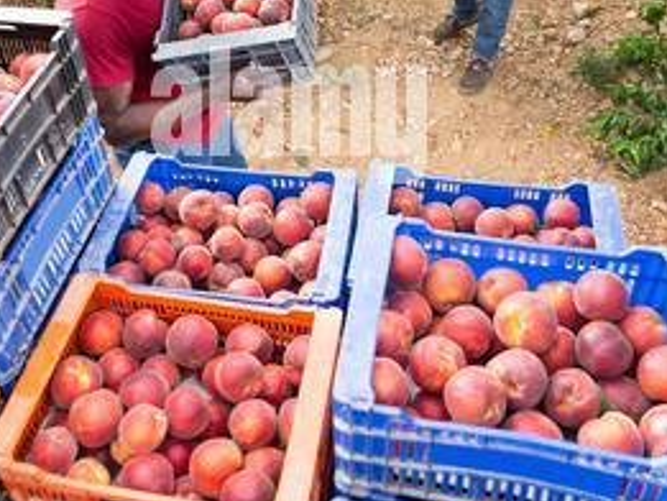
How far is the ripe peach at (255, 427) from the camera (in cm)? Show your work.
Endpoints: (252, 398), (252, 449)
Physical size ≈ 11.6 cm
Apparent size = 449 - 398 = 51 px
Focal length ≈ 840 px
Depth = focal length × physical size / apparent size = 840 × 11.6 / 51 = 191.1 cm
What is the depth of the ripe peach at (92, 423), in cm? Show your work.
Endpoints: (95, 390), (95, 450)
Physical size ≈ 13.7 cm
Apparent size = 450 - 390 = 60 px
Depth = focal length × physical size / apparent size = 840 × 13.7 / 60 = 191.8 cm
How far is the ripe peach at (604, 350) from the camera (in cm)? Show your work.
Endpoints: (603, 320), (603, 381)
Physical size ≈ 13.3 cm
Apparent size = 381 - 320 = 61 px
Depth = focal length × physical size / apparent size = 840 × 13.3 / 61 = 183.1 cm
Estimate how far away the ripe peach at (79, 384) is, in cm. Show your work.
Endpoints: (49, 395), (98, 365)
Physical size ≈ 13.6 cm
Apparent size = √((98 - 49)² + (395 - 365)²) = 57 px
Depth = focal length × physical size / apparent size = 840 × 13.6 / 57 = 200.4 cm
